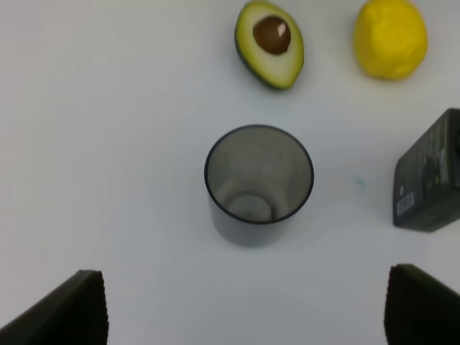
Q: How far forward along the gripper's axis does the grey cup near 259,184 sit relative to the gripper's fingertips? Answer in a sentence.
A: The fingertips would come level with the grey cup near 259,184 after a forward move of 22.2 centimetres.
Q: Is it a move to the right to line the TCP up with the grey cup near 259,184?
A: Yes.
